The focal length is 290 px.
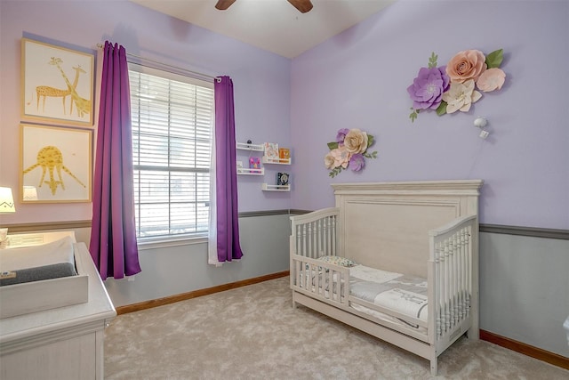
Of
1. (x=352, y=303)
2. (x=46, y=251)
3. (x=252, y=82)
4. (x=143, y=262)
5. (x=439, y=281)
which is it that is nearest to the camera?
(x=46, y=251)

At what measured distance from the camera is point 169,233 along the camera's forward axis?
2.72 m

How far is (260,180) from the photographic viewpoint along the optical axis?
3314 millimetres

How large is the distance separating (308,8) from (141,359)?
2.55 m

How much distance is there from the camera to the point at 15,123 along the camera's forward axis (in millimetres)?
2008

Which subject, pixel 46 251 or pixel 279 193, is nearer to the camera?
pixel 46 251

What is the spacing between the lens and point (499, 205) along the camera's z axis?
6.35ft

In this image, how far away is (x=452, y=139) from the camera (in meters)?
2.15

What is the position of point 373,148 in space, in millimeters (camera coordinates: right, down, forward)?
(829, -388, 2684)

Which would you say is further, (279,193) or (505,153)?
(279,193)

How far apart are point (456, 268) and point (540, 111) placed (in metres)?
1.08

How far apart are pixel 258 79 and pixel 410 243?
2.33 meters

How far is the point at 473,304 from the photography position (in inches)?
77.8

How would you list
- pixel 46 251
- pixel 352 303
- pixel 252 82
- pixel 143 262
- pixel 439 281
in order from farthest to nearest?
pixel 252 82
pixel 143 262
pixel 352 303
pixel 439 281
pixel 46 251

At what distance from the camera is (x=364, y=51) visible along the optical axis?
9.07 ft

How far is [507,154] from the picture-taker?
189 centimetres

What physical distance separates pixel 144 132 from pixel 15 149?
866mm

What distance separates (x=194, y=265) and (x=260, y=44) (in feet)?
8.10

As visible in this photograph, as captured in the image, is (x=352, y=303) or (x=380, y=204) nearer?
(x=352, y=303)

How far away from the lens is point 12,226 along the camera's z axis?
1992 millimetres

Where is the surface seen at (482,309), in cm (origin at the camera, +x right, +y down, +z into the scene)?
(137, 83, 201)

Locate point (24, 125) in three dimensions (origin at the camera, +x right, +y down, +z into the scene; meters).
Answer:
(-1.82, -0.45, 2.03)

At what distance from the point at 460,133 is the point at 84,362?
7.91 ft
